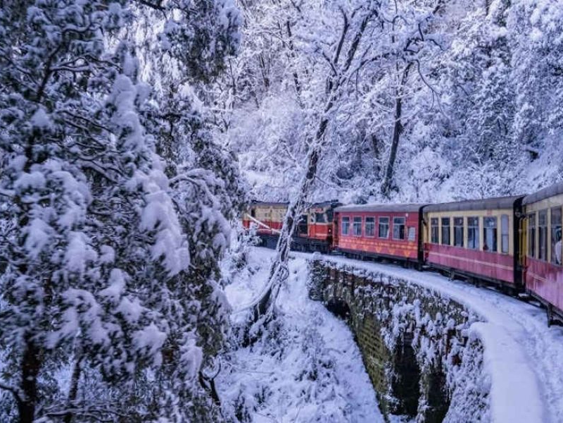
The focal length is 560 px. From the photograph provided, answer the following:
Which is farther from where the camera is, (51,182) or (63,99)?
(63,99)

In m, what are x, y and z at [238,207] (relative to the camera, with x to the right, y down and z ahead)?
(-0.49, -0.04, 6.42)

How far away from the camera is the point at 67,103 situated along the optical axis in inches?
185

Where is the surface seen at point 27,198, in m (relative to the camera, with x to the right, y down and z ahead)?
(-1.64, -0.08, 3.63)

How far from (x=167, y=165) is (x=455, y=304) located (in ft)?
22.5

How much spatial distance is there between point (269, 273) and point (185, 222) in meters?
11.1

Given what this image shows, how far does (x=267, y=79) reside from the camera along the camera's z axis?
82.1 ft

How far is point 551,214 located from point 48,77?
8.15m

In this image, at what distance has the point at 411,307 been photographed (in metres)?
12.8

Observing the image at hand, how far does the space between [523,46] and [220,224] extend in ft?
71.0

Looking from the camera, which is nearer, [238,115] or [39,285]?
[39,285]

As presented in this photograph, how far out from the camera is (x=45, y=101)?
4.24m

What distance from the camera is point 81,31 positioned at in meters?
4.12

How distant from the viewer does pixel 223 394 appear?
12225 mm

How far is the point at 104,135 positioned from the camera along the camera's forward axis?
4.76 meters

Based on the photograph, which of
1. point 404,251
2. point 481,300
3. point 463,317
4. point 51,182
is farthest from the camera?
point 404,251

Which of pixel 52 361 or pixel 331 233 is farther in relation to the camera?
pixel 331 233

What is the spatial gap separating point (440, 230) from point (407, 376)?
485 centimetres

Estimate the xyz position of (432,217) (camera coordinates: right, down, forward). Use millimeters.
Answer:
(4739, 188, 17492)

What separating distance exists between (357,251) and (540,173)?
27.5ft

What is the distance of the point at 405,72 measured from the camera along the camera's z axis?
20.9 metres

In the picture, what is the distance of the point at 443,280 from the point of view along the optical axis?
626 inches

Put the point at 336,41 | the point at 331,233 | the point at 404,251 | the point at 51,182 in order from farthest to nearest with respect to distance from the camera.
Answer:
the point at 331,233 > the point at 404,251 > the point at 336,41 > the point at 51,182
